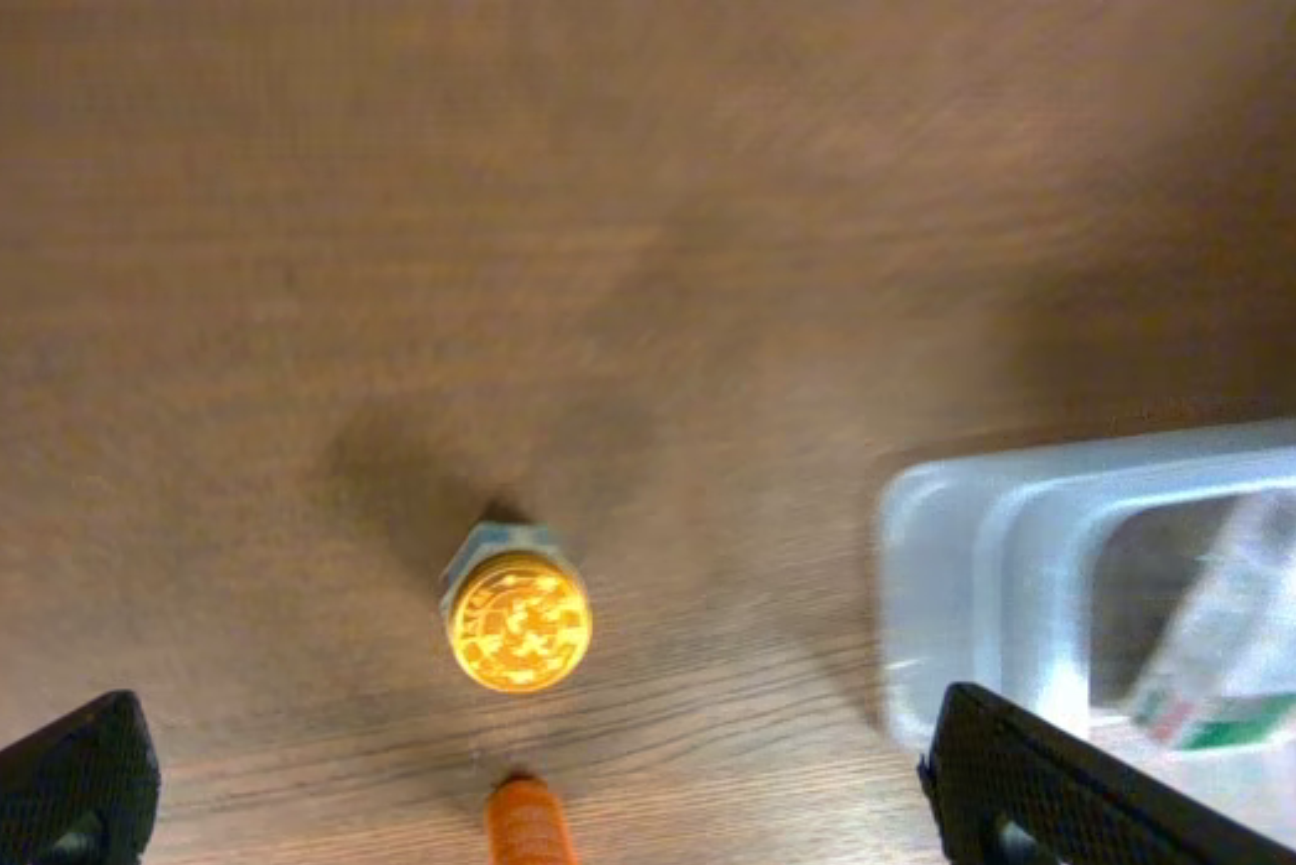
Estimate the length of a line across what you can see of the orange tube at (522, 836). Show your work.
True span ≈ 2.4 cm
Edges: (491, 842), (567, 830)
Apparent span = √((567 - 491)² + (842 - 830)²) = 77 px
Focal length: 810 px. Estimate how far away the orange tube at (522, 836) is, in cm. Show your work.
Distance = focal length · true span / apparent span = 810 · 2.4 / 77 = 25.2 cm
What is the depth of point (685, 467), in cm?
27.9
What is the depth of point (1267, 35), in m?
0.29
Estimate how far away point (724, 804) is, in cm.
29.7
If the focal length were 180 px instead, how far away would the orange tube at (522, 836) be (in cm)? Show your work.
Distance = focal length · true span / apparent span = 180 · 2.4 / 77 = 5.6 cm
